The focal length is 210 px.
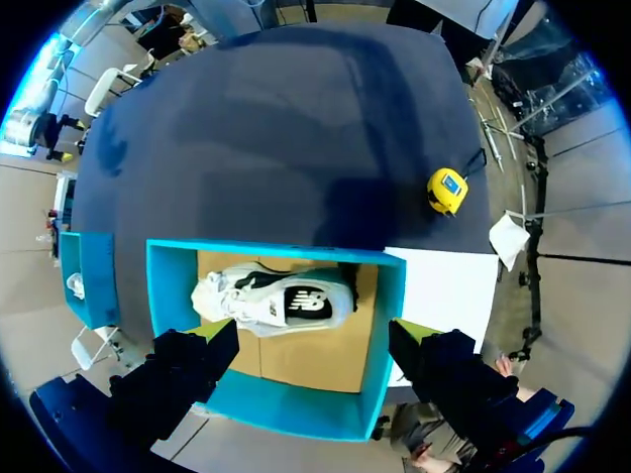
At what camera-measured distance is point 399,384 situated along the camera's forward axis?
0.338 metres

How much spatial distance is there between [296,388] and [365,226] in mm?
350

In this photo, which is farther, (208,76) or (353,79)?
(208,76)

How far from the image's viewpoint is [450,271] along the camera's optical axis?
1.092 ft

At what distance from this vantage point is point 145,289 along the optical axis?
16.85 inches

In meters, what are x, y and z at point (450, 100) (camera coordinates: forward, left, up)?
(0.336, -0.305, 0.310)

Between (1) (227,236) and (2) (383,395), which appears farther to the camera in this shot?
(1) (227,236)

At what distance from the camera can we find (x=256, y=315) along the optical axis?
277 millimetres

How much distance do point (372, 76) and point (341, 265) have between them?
0.412 meters

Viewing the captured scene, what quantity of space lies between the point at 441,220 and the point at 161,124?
0.744m

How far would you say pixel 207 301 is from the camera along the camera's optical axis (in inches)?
12.32

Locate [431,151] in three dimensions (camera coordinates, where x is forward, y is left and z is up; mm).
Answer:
(343, -222, 164)

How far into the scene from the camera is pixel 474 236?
1.079 feet

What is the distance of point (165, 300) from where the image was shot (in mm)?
293

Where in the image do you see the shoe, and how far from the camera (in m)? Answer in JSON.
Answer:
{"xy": [272, 301], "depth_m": 0.271}

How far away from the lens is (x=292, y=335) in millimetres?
366

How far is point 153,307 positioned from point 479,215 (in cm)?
61.3

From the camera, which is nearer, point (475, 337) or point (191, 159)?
point (475, 337)

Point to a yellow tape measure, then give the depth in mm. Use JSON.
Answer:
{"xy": [448, 191], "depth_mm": 290}
